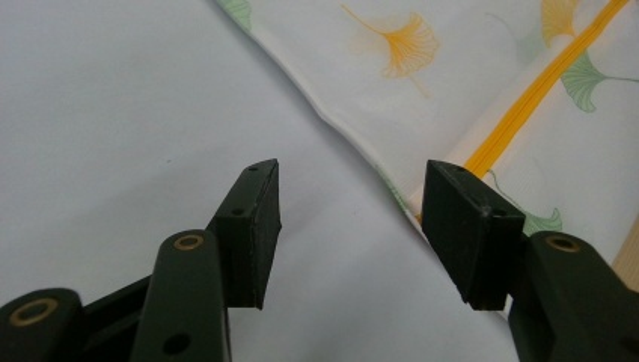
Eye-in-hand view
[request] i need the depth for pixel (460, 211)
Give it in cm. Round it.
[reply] 8cm.
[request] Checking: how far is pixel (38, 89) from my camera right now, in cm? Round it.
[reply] 14cm.
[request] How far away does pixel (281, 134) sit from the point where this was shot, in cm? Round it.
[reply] 16cm.
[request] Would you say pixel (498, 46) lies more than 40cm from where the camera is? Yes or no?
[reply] No.
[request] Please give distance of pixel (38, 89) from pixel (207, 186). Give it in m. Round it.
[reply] 0.08m.
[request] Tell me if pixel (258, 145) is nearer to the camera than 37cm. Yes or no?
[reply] Yes.
